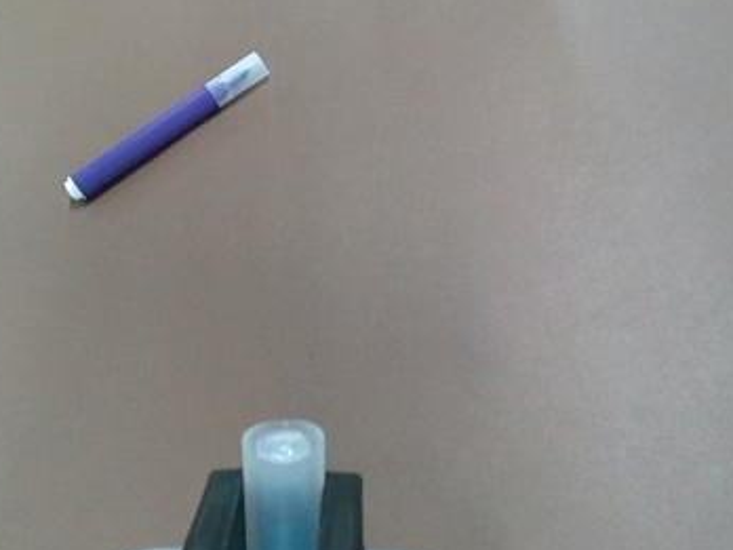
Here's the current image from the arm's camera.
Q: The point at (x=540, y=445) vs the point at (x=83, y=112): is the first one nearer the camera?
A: yes
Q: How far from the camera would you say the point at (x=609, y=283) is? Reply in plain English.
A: The point at (x=609, y=283) has a depth from the camera of 34.5 cm.
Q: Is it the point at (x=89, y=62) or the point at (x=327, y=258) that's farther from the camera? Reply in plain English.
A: Seen from the camera, of the point at (x=89, y=62) and the point at (x=327, y=258) the further one is the point at (x=89, y=62).
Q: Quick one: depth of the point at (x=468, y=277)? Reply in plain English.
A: The range from the camera to the point at (x=468, y=277) is 36.5 cm.
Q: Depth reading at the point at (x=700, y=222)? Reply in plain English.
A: The point at (x=700, y=222) has a depth from the camera of 34.9 cm.
